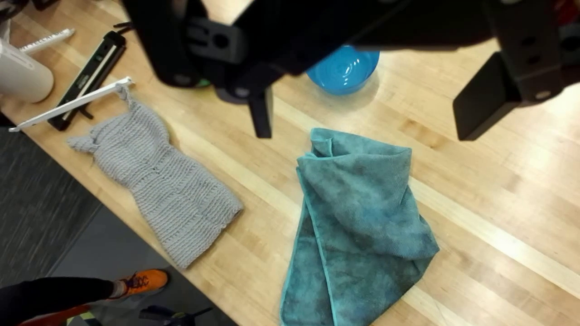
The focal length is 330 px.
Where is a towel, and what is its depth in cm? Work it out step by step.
Pixel: (362, 226)
Opposite edges: (297, 226), (436, 243)
Span in the image = √((436 − 297)² + (243 − 226)²) = 140 px
Real span ≈ 15.7 cm
Depth = focal length × real span ÷ span in the image = 330 × 15.7 ÷ 140 = 37.0 cm
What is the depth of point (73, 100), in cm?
50.1
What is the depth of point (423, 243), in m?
0.358
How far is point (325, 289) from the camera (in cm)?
39.1
